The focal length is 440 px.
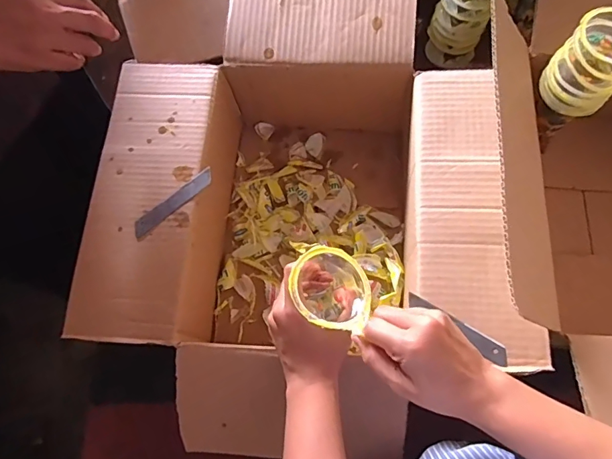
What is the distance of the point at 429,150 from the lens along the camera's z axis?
1.580ft

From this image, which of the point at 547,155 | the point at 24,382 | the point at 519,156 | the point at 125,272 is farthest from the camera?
the point at 24,382

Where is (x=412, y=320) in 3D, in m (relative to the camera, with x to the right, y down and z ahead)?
(0.080, 0.069, 0.333)

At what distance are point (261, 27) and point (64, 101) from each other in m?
0.388

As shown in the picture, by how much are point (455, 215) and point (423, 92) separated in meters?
0.153

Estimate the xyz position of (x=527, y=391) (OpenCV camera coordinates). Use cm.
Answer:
(16.3, 11.9, 32.4)

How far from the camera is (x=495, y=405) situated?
12.57 inches

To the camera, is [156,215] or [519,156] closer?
[519,156]

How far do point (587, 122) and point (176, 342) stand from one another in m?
0.638

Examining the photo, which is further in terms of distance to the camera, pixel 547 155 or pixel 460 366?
pixel 547 155

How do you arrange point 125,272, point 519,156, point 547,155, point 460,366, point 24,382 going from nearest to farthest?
1. point 460,366
2. point 519,156
3. point 125,272
4. point 547,155
5. point 24,382

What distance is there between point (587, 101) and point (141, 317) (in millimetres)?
522

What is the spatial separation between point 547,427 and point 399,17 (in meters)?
0.448

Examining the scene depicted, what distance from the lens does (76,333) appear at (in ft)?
1.455

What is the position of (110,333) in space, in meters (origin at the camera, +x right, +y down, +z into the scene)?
(-0.193, 0.102, 0.443)

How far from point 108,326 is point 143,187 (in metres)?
0.151

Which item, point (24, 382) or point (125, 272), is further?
point (24, 382)

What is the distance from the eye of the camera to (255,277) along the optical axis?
56.8cm

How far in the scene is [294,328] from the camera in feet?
1.280

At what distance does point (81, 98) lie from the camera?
74.9 cm

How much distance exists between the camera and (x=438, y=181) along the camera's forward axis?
467mm

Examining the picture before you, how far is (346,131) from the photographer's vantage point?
62.4cm

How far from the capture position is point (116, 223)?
1.577 ft
